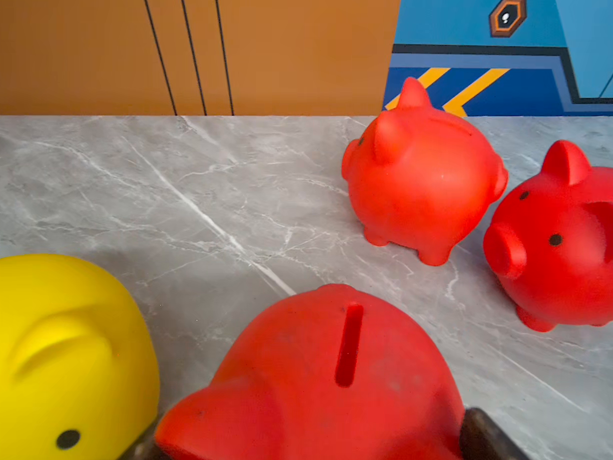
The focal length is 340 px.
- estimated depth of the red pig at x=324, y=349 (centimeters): 9.9
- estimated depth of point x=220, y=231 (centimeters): 30.5
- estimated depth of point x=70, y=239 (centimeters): 29.7
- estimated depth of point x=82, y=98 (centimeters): 43.0
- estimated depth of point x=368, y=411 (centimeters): 8.3
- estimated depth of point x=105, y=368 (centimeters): 14.2
